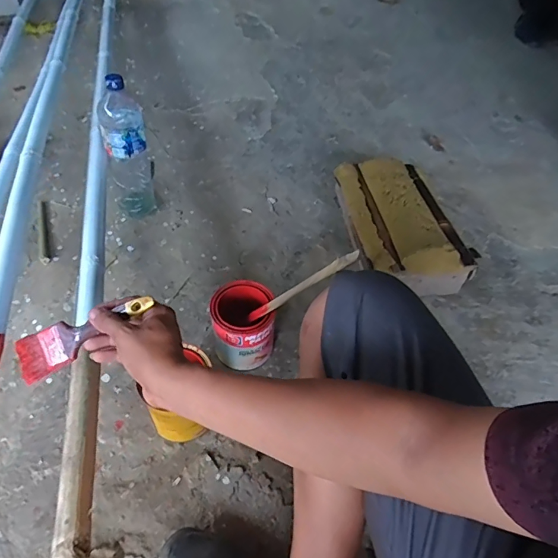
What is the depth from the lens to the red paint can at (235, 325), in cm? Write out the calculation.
Edge pixels: (243, 279), (243, 371)
Physical size parallel to the image plane ≈ 16.3 cm
Size in the image = 371 − 279 = 92 px
Focal length ≈ 440 px
Depth = focal length × physical size / size in the image = 440 × 16.3 / 92 = 78.0 cm
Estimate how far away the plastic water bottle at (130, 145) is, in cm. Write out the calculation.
Edge pixels: (111, 73), (141, 217)
Physical size parallel to the image plane ≈ 31.1 cm
Size in the image = √((141 − 111)² + (217 − 73)²) = 147 px
Depth = focal length × physical size / size in the image = 440 × 31.1 / 147 = 93.1 cm
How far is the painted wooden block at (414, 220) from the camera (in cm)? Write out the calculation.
Edge pixels: (345, 163), (443, 295)
Physical size parallel to the image plane ≈ 37.0 cm
Size in the image = √((443 − 345)² + (295 − 163)²) = 164 px
Depth = focal length × physical size / size in the image = 440 × 37.0 / 164 = 99.3 cm
